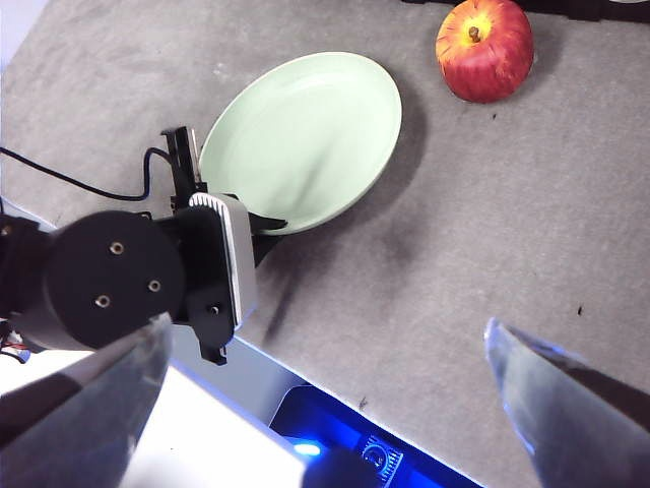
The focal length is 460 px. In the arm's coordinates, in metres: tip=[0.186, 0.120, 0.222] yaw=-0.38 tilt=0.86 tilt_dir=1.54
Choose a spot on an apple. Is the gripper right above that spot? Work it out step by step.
Apple: pixel (483, 43)
Going straight down, the gripper lands at: (445, 401)
Error right in the picture ≈ 0.059 m
Error up in the picture ≈ 0.233 m
Picture right, in the arm's axes = (cos(yaw), sin(yaw)) = (cos(-0.38), sin(-0.38)) = (0.929, -0.371)
Picture up, in the arm's axes = (-sin(yaw), cos(yaw)) = (0.371, 0.929)
Move = error right × picture right + error up × picture up = 0.059 × (0.929, -0.371) + 0.233 × (0.371, 0.929) = (0.141, 0.195) m
Target = tip + move = (0.186, 0.120) + (0.141, 0.195) = (0.327, 0.315) m
Distance to move = √(0.141² + 0.195²) = 0.241 m
Lined up (within 0.02 m)? 0.241 ≥ 0.02, so no
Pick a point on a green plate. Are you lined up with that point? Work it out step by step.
Green plate: pixel (303, 141)
Going straight down, the gripper lands at: (445, 401)
Error right in the picture ≈ -0.115 m
Error up in the picture ≈ 0.243 m
Picture right, in the arm's axes = (cos(yaw), sin(yaw)) = (cos(-0.38), sin(-0.38)) = (0.929, -0.371)
Picture up, in the arm's axes = (-sin(yaw), cos(yaw)) = (0.371, 0.929)
Move = error right × picture right + error up × picture up = -0.115 × (0.929, -0.371) + 0.243 × (0.371, 0.929) = (-0.017, 0.268) m
Target = tip + move = (0.186, 0.120) + (-0.017, 0.268) = (0.169, 0.388) m
Distance to move = √((-0.017)² + 0.268²) = 0.269 m
Lined up (within 0.02 m)? 0.269 ≥ 0.02, so no
